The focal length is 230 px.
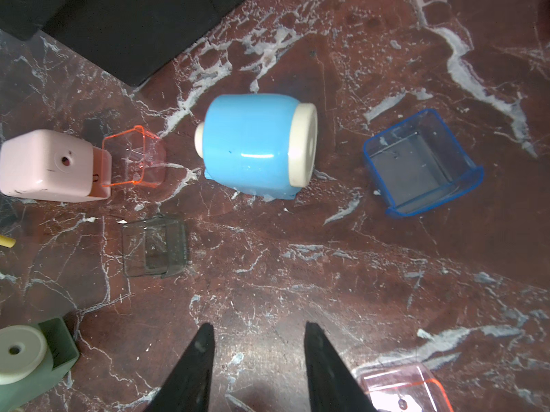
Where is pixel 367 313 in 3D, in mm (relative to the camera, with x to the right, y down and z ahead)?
(71, 78, 188)

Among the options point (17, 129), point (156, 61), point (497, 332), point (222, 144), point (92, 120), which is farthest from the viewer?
point (17, 129)

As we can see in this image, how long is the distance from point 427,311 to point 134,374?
0.923ft

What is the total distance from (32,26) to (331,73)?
240 millimetres

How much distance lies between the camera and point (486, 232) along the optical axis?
0.17 m

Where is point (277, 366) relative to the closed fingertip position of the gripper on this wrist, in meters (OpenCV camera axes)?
(0.008, 0.078, 0.105)

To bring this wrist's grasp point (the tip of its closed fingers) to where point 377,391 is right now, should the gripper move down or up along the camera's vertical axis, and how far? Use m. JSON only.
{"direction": "down", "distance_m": 0.080}

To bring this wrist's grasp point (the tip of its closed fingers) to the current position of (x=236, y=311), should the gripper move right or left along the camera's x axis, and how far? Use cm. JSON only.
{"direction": "left", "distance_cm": 3.0}

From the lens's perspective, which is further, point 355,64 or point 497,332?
point 355,64

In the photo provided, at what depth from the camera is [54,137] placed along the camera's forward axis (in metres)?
0.20

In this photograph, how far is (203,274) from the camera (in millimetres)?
225

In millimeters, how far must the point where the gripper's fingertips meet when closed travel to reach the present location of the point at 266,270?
115

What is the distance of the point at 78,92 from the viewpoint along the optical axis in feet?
0.96

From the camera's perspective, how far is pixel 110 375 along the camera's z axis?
9.55 inches

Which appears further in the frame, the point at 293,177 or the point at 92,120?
the point at 92,120

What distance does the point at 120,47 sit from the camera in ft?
0.70

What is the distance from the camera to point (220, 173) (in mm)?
146

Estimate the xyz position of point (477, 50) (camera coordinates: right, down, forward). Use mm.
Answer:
(151, -109, 184)

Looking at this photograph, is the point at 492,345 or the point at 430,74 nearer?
the point at 492,345

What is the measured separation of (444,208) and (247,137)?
0.504ft

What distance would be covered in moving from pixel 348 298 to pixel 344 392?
136mm

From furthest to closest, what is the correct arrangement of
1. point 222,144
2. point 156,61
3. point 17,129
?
point 17,129 > point 156,61 > point 222,144

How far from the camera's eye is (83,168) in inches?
8.64

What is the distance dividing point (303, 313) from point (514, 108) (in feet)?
0.69

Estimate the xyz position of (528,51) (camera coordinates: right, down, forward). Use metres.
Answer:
(0.179, -0.102, 0.177)

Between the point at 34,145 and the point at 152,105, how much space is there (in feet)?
0.38

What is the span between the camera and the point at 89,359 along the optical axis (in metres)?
0.25
